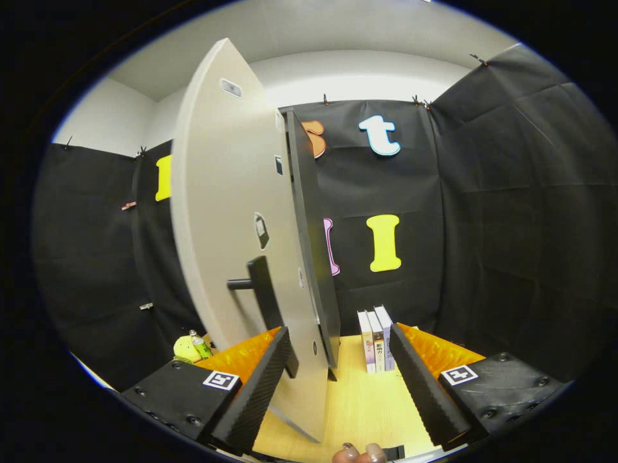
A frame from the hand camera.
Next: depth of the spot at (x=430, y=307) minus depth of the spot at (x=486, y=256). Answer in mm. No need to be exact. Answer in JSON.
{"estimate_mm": 292}
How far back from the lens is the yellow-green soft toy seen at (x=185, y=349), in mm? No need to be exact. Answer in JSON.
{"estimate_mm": 654}
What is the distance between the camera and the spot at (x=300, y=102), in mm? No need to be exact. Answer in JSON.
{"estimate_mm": 946}
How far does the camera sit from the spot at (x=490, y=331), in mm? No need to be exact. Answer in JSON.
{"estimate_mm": 538}
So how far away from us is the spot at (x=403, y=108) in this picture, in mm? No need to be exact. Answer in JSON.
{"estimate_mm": 869}
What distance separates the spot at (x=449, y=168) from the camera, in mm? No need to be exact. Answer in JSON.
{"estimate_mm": 794}
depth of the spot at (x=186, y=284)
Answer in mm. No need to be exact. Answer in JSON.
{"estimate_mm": 961}
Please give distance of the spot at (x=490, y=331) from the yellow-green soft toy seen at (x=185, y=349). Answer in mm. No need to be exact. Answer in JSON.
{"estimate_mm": 1324}
